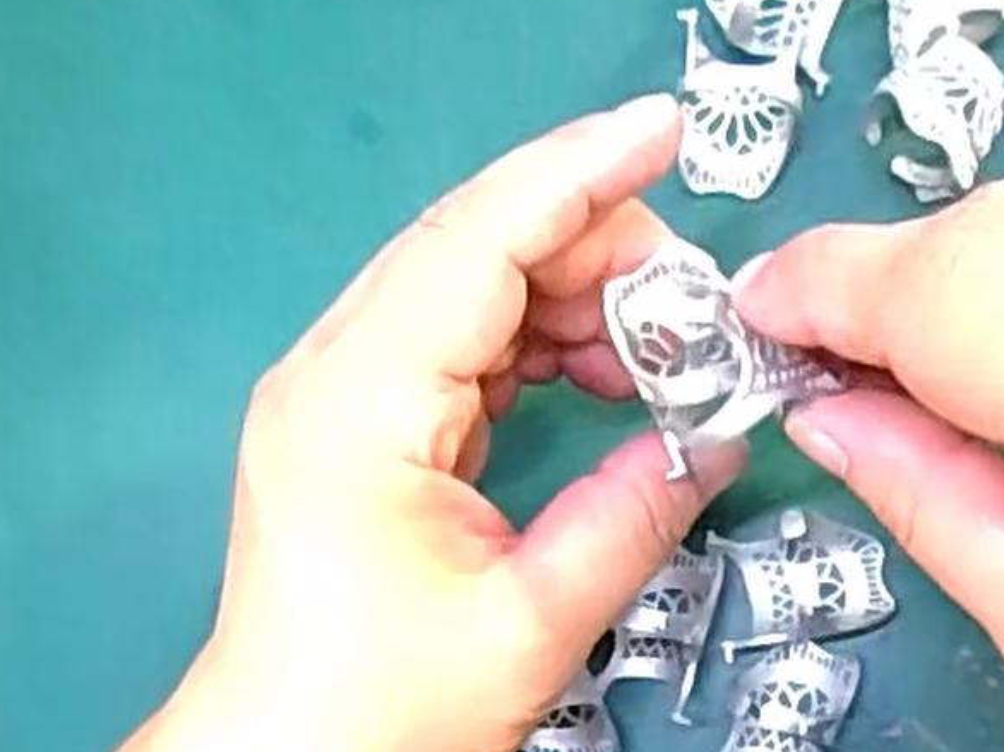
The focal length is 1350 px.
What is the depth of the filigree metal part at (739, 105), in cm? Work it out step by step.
Endpoints: (696, 10), (693, 193)
Real size ≈ 3.8 cm
Size in the image = √((696 - 693)² + (193 - 10)²) = 183 px
Depth = focal length · real size / size in the image = 1350 · 3.8 / 183 = 28.0 cm
